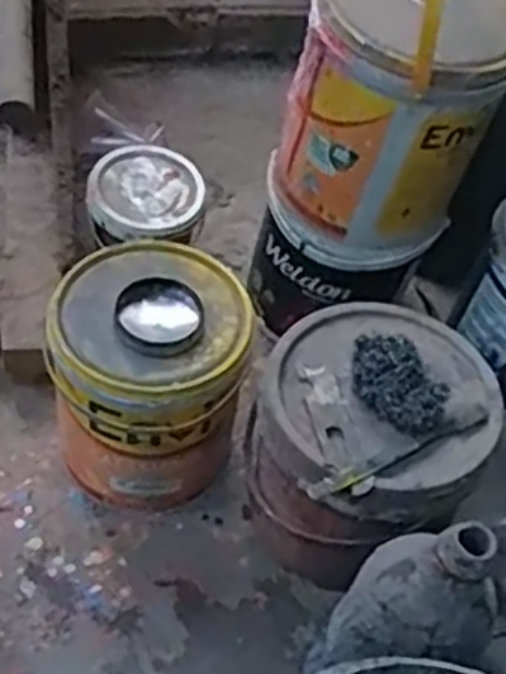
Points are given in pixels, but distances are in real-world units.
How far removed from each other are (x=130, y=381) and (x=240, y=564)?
0.762 ft

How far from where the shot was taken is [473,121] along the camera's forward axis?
77.8cm

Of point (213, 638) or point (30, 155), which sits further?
point (30, 155)

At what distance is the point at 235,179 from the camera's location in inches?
47.73

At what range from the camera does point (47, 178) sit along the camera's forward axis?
1.076 metres

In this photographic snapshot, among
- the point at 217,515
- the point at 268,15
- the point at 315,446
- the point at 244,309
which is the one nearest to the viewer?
the point at 315,446

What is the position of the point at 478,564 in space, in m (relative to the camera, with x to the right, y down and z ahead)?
(0.132, 0.137, 0.543)

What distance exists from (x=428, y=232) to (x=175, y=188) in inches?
11.30

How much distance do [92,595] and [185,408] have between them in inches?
8.85

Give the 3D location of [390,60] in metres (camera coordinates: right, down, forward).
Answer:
(0.103, -0.211, 0.708)

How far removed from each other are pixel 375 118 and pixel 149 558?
0.454 metres

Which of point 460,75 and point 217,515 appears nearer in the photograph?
point 460,75

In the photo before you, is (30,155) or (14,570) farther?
(30,155)

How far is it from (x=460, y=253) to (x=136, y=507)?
0.526 m

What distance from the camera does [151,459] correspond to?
80.5 cm

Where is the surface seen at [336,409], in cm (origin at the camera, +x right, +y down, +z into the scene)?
(6.6, 6.1, 73.3)

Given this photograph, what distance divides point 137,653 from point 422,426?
33.2cm

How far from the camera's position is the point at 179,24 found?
4.405 ft

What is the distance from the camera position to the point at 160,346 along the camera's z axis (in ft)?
2.447

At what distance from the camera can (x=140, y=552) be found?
85.4cm

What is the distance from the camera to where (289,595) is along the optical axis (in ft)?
2.760

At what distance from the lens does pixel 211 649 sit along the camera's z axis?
0.803 metres

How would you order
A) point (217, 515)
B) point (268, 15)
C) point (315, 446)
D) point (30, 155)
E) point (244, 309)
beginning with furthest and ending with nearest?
point (268, 15), point (30, 155), point (217, 515), point (244, 309), point (315, 446)
